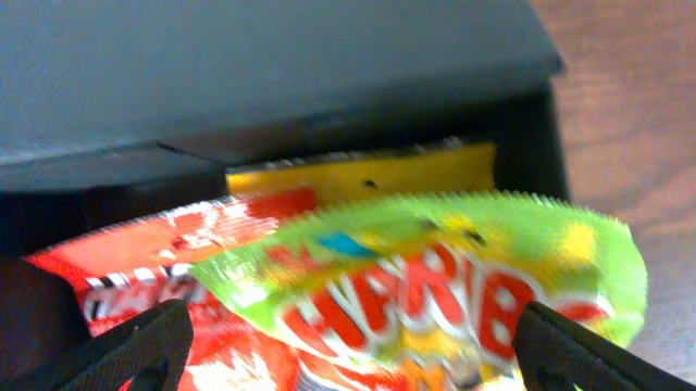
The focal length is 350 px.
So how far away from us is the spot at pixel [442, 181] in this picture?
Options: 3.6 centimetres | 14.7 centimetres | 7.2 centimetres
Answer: 14.7 centimetres
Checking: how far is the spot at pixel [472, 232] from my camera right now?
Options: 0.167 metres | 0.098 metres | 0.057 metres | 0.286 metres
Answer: 0.098 metres
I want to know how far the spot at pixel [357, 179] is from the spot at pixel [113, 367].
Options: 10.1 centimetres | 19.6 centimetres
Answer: 10.1 centimetres
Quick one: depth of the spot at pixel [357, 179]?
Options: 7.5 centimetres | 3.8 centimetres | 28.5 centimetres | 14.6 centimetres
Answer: 14.6 centimetres
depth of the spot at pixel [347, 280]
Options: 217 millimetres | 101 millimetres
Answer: 101 millimetres
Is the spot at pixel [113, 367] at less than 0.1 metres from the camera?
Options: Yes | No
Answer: Yes
